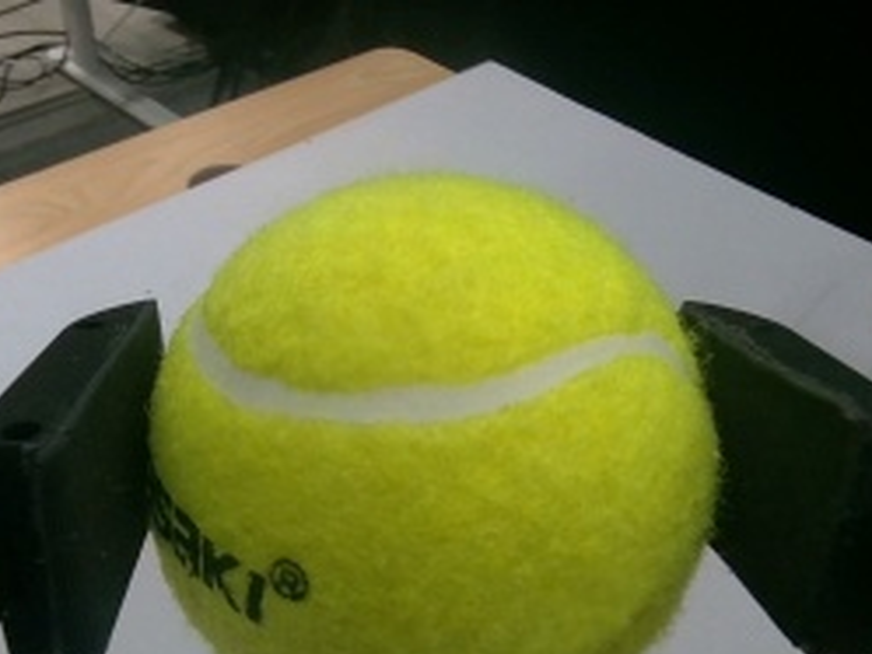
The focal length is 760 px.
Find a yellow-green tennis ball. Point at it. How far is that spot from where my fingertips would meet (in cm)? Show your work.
Where the fingertips would meet: at (401, 387), depth ≈ 10.8 cm
Yellow-green tennis ball: at (436, 445), depth ≈ 7.6 cm
Forward = object depth - fingertip depth = 7.6 - 10.8 = -3.2 cm
Right of the fingertips ≈ 0.2 cm
Down from the fingertips ≈ 0.7 cm
Distance = √(forward² + right² + down²) = √((-3.2)² + 0.2² + 0.7²) = 3.3 cm
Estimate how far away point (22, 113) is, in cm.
182.4
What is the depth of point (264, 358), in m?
0.082
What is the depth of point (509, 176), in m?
0.486
